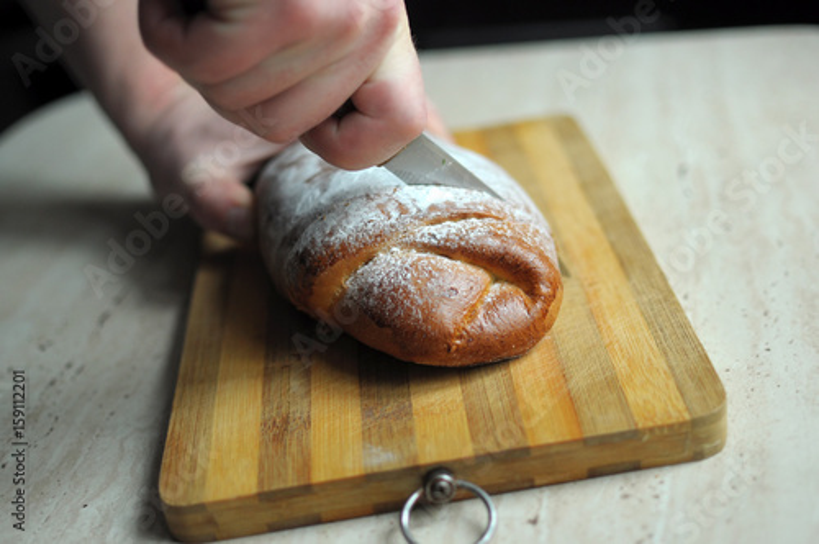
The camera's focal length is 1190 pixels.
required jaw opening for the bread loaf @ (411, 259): 3.8 in
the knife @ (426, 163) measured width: 0.8 in
